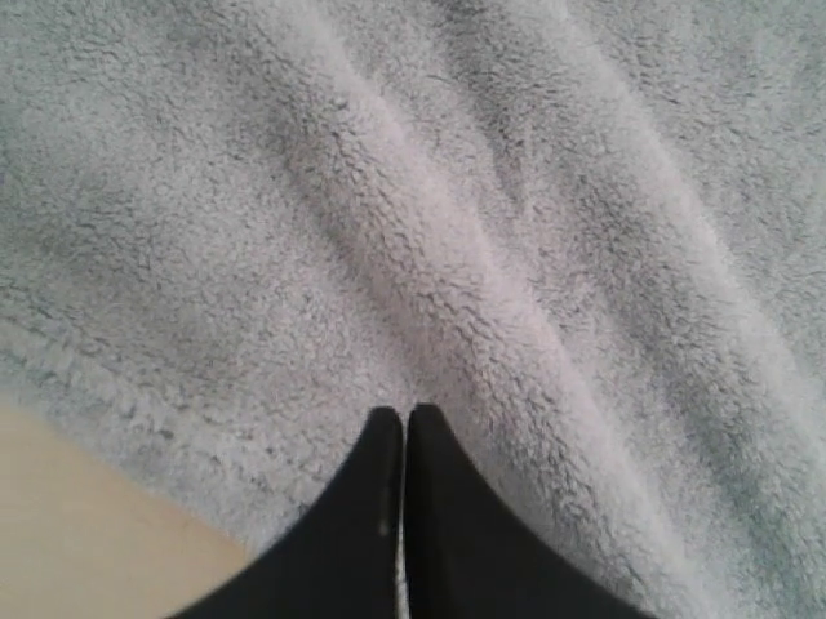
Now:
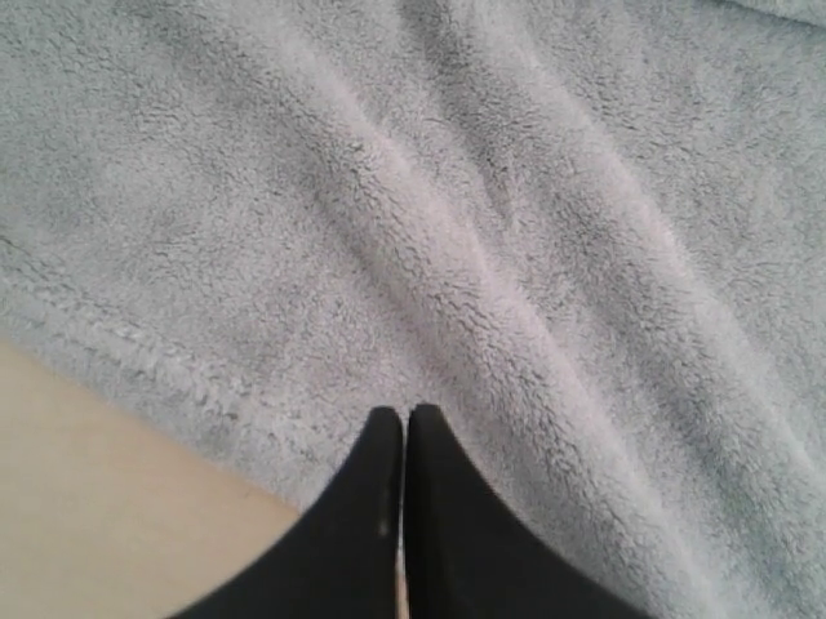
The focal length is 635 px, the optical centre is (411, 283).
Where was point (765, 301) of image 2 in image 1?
[818, 317]
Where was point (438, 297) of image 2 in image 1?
[431, 296]
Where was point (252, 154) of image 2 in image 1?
[208, 106]
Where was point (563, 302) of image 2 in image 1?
[580, 308]
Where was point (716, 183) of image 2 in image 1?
[770, 174]
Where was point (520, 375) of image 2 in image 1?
[527, 398]
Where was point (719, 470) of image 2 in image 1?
[753, 515]
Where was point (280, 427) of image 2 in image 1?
[226, 450]
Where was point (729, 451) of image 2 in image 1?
[768, 495]
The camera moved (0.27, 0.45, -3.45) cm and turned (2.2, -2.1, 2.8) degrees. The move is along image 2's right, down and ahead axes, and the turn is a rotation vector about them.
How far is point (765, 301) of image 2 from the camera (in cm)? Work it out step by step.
Same point in image 1: (818, 317)
Lens distortion: small
With the camera's turn undone = (818, 317) rotated by (-2.2, 2.1, -2.8) degrees = (854, 322)
Shift in x = 854 - 765 = 89 px
Pixels from centre = 854 - 411 = 443 px
Depth = (focal length * move right - pixels from centre * move ahead) / shift = (635 * 0.27 - 443 * (-3.45)) / 89 = (171.45 - (-1528.35)) / 89 = 1699.8 / 89 = 19.1 cm
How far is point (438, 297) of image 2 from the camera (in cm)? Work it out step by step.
Same point in image 1: (431, 296)
Lens distortion: small
With the camera's turn undone = (431, 296) rotated by (-2.2, 2.1, -2.8) degrees = (456, 319)
Shift in y = 319 - 297 = 22 px
Pixels from centre = 319 - 283 = 36 px
Depth = (focal length * move down - pixels from centre * move ahead) / shift = (635 * 0.45 - 36 * (-3.45)) / 22 = (285.75 - (-124.2)) / 22 = 409.95 / 22 = 18.6 cm
